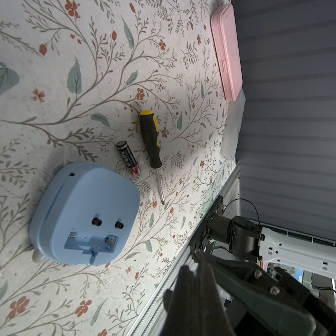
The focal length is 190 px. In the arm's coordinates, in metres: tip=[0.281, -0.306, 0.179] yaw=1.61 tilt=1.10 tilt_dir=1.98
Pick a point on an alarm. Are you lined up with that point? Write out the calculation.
Alarm: at (87, 212)
Going straight down, the gripper lands at: (60, 223)
Offset right in the image ≈ 0.022 m
Offset up in the image ≈ 0.001 m
Image right, in the arm's axes = (cos(yaw), sin(yaw)) = (cos(1.61), sin(1.61)) = (-0.039, 0.999)
Image up, in the arm's axes = (-sin(yaw), cos(yaw)) = (-0.999, -0.039)
Move = offset right · image right + offset up · image up = 0.022 · (-0.039, 0.999) + 0.001 · (-0.999, -0.039) = (-0.002, 0.022) m
New position = tip + move = (0.281, -0.306) + (-0.002, 0.022) = (0.279, -0.284) m
Distance to move = √((-0.002)² + 0.022²) = 0.022 m
Lined up (within 0.02 m)? 0.022 ≥ 0.02, so no
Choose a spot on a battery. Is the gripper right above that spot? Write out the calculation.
Battery: at (128, 158)
Going straight down, the gripper lands at: (60, 223)
Offset right in the image ≈ 0.096 m
Offset up in the image ≈ 0.040 m
Image right, in the arm's axes = (cos(yaw), sin(yaw)) = (cos(1.61), sin(1.61)) = (-0.039, 0.999)
Image up, in the arm's axes = (-sin(yaw), cos(yaw)) = (-0.999, -0.039)
Move = offset right · image right + offset up · image up = 0.096 · (-0.039, 0.999) + 0.040 · (-0.999, -0.039) = (-0.044, 0.094) m
New position = tip + move = (0.281, -0.306) + (-0.044, 0.094) = (0.237, -0.212) m
Distance to move = √((-0.044)² + 0.094²) = 0.104 m
Lined up (within 0.02 m)? 0.104 ≥ 0.02, so no
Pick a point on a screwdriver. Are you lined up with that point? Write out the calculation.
Screwdriver: at (151, 142)
Going straight down, the gripper lands at: (60, 223)
Offset right in the image ≈ 0.130 m
Offset up in the image ≈ 0.058 m
Image right, in the arm's axes = (cos(yaw), sin(yaw)) = (cos(1.61), sin(1.61)) = (-0.039, 0.999)
Image up, in the arm's axes = (-sin(yaw), cos(yaw)) = (-0.999, -0.039)
Move = offset right · image right + offset up · image up = 0.130 · (-0.039, 0.999) + 0.058 · (-0.999, -0.039) = (-0.063, 0.128) m
New position = tip + move = (0.281, -0.306) + (-0.063, 0.128) = (0.218, -0.178) m
Distance to move = √((-0.063)² + 0.128²) = 0.143 m
Lined up (within 0.02 m)? 0.143 ≥ 0.02, so no
